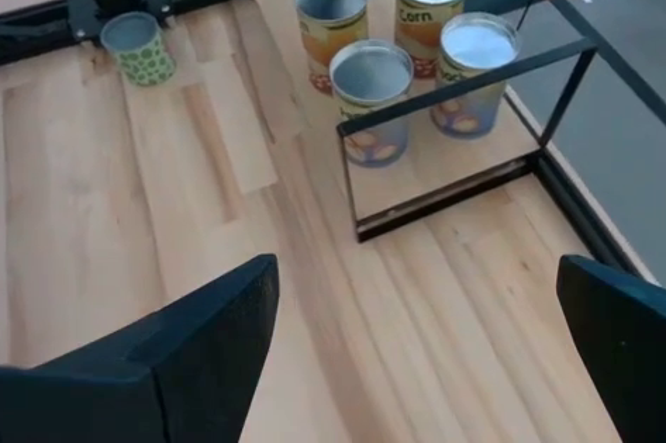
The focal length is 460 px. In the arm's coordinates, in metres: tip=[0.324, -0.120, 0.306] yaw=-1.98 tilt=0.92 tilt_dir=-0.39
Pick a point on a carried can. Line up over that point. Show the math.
Carried can: pixel (480, 47)
Spot straight below the gripper: (400, 417)
Error right in the picture ≈ 0.070 m
Error up in the picture ≈ 0.269 m
Picture right, in the arm's axes = (cos(yaw), sin(yaw)) = (cos(-1.98), sin(-1.98)) = (-0.398, -0.917)
Picture up, in the arm's axes = (-sin(yaw), cos(yaw)) = (0.917, -0.398)
Move = error right · picture right + error up · picture up = 0.070 · (-0.398, -0.917) + 0.269 · (0.917, -0.398) = (0.219, -0.171) m
Goal = tip + move = (0.324, -0.120) + (0.219, -0.171) = (0.543, -0.291) m
Length of the move = √(0.219² + (-0.171)²) = 0.278 m
Already lined up (within 0.02 m)? 0.278 ≥ 0.02, so no
